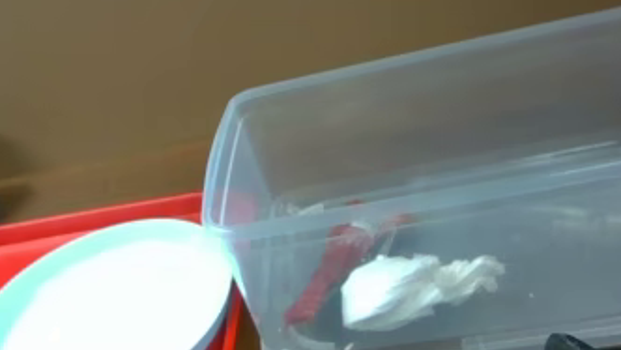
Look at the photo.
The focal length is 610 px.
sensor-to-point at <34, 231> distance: 51.7 cm
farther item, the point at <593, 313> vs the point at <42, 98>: the point at <42, 98>
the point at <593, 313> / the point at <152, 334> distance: 24.8 cm
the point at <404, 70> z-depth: 42.8 cm
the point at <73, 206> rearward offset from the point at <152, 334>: 18.6 cm
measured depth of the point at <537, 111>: 45.0 cm
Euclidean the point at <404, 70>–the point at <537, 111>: 10.2 cm
